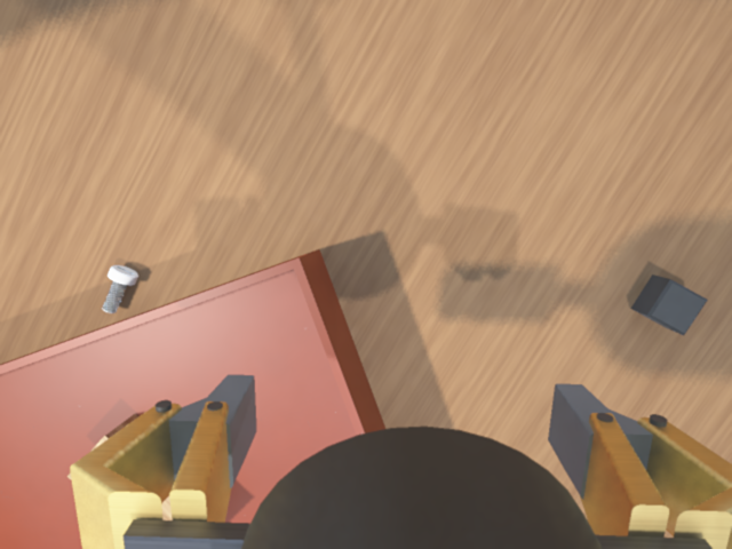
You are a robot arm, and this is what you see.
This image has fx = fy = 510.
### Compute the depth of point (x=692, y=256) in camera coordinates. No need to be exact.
28 cm

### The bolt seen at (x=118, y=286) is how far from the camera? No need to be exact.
29 cm

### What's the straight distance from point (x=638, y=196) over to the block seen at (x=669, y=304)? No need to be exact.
6 cm

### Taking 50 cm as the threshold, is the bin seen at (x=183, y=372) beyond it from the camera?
No

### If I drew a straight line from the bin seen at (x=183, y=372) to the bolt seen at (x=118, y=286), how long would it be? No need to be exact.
6 cm

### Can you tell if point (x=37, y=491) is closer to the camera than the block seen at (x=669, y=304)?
No

